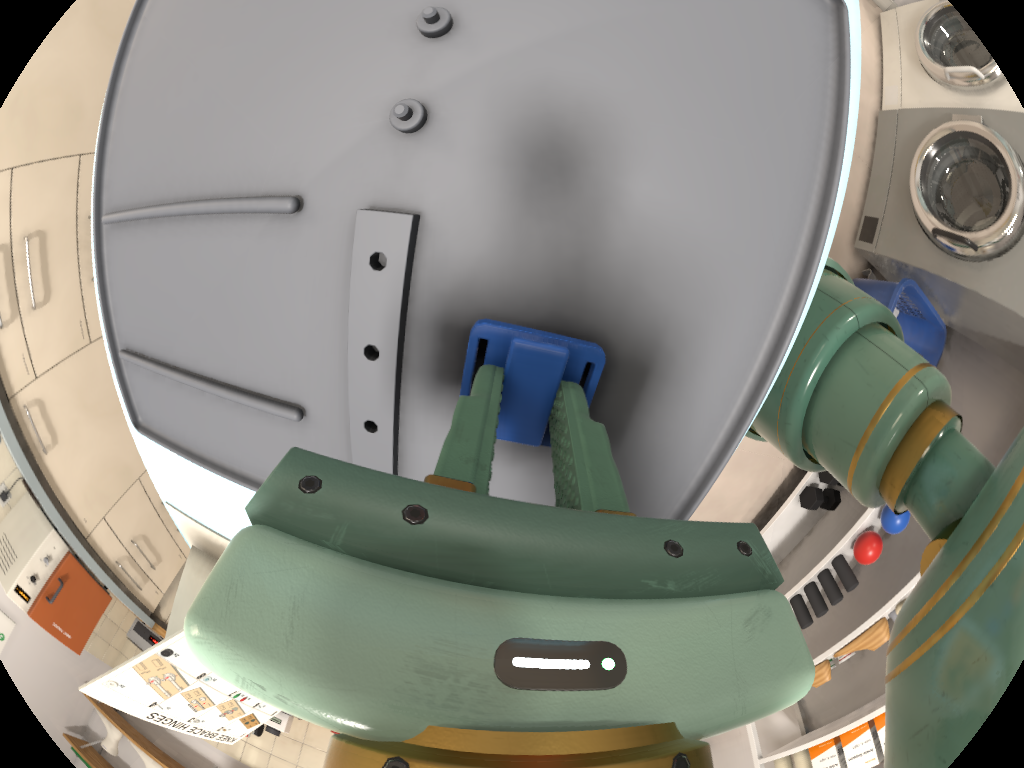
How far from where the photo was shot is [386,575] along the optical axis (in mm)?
45

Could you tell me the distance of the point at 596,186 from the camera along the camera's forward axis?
117 mm

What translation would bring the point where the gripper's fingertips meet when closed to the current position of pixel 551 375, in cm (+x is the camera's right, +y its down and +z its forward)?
(0.9, -0.8, -1.0)

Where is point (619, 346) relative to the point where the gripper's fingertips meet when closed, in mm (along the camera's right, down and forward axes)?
(40, -20, -5)

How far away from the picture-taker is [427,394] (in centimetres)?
16.3

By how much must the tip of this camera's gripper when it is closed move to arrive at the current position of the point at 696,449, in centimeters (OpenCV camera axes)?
(9.5, 3.2, 2.0)

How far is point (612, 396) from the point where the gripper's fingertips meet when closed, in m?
0.04

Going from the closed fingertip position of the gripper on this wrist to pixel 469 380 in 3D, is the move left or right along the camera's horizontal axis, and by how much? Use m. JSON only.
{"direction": "left", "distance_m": 0.025}

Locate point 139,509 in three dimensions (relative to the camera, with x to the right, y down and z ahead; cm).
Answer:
(-154.0, 51.9, 78.3)

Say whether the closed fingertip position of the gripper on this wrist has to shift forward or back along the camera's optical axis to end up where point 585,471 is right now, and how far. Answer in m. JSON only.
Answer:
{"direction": "back", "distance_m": 0.055}

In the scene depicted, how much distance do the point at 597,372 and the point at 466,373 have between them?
0.06 metres

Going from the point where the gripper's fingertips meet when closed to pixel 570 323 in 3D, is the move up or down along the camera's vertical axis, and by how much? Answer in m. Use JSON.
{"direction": "up", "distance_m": 0.029}

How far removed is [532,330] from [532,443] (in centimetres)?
5.2

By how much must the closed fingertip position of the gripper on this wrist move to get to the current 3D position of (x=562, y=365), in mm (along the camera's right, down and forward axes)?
(14, -12, -12)

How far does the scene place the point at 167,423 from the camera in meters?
0.19

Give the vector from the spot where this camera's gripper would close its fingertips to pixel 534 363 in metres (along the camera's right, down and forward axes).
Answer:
(0.002, -0.012, -0.012)

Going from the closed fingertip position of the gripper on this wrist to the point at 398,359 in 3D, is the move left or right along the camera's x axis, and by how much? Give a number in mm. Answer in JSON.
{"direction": "left", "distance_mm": 56}

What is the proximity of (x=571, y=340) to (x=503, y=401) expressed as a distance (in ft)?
0.13

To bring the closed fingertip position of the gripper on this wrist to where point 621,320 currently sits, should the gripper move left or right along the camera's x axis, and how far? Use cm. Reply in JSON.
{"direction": "right", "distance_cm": 4.0}

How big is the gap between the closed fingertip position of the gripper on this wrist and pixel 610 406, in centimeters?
4.2
